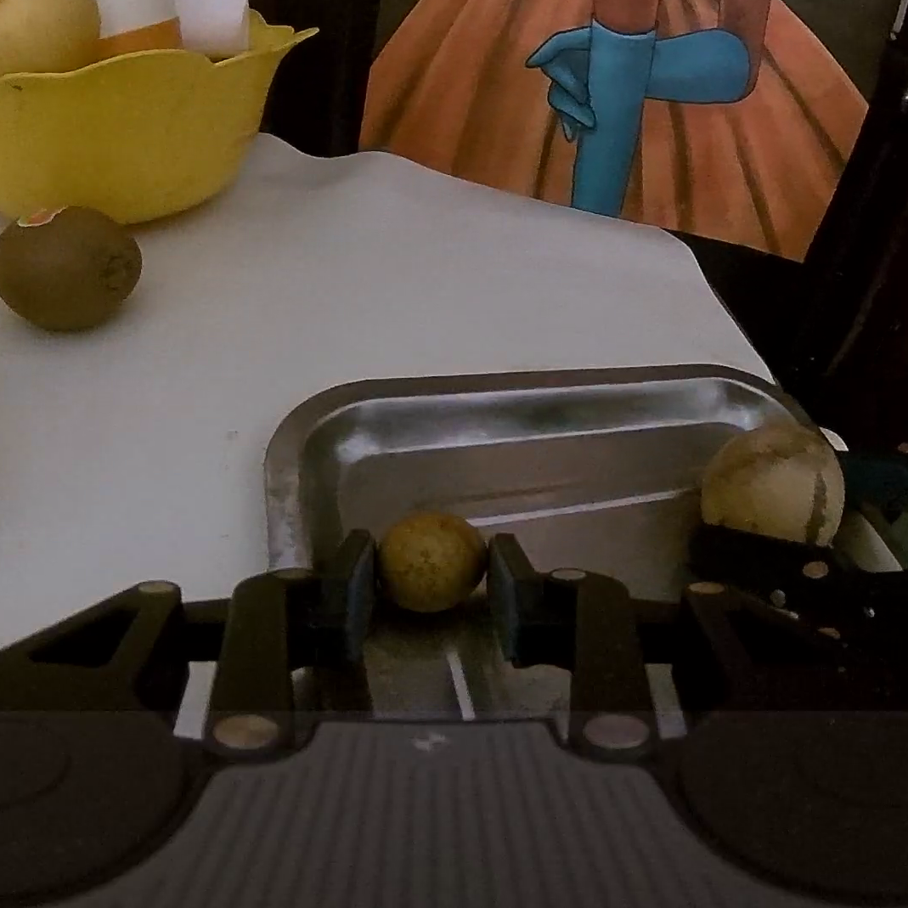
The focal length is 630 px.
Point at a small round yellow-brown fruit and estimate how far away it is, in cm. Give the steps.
Pixel: (432, 561)
Edges: (432, 510), (432, 613)
Span in pixels = 613 - 510 = 103 px
Physical span ≈ 2.5 cm
Depth = focal length * physical span / span in pixels = 630 * 2.5 / 103 = 15.3 cm
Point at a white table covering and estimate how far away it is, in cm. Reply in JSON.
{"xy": [341, 284], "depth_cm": 28.3}
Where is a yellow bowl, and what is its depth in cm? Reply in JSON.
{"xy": [112, 131], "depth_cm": 22.8}
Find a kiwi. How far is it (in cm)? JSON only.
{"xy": [67, 268], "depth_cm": 20.0}
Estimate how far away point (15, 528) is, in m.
0.15
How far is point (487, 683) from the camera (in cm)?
14.5
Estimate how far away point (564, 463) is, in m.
0.21
